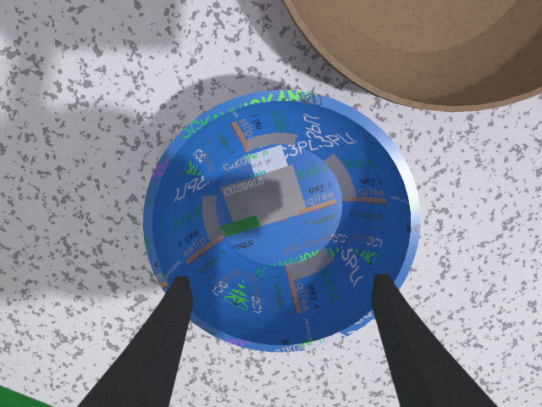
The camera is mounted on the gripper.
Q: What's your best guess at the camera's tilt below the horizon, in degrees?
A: 75°
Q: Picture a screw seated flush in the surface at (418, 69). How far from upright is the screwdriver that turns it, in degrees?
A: 40°
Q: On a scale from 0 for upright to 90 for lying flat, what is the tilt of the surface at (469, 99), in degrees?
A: 17°
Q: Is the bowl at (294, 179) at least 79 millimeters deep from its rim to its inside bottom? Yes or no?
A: no
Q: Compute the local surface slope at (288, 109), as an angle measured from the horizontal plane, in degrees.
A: 71°
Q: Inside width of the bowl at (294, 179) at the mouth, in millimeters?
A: 93 millimeters
